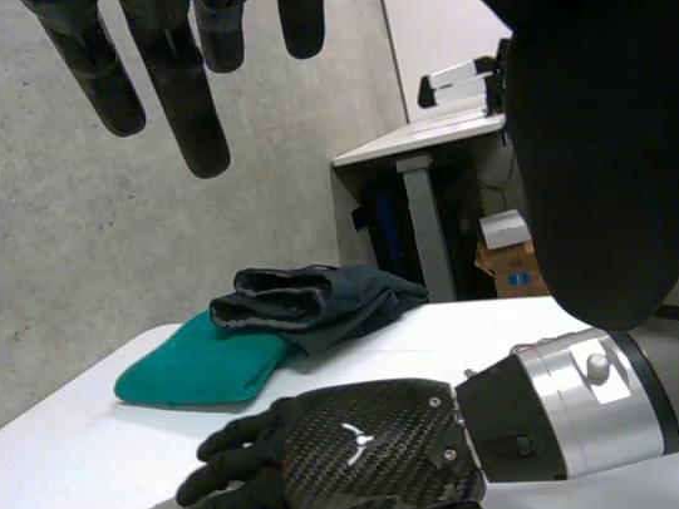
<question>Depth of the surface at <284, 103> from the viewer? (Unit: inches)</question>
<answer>58.5</answer>
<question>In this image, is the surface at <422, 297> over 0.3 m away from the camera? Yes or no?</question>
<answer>yes</answer>
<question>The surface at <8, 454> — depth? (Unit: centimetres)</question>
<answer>58.5</answer>
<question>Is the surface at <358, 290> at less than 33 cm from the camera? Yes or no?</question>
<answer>no</answer>
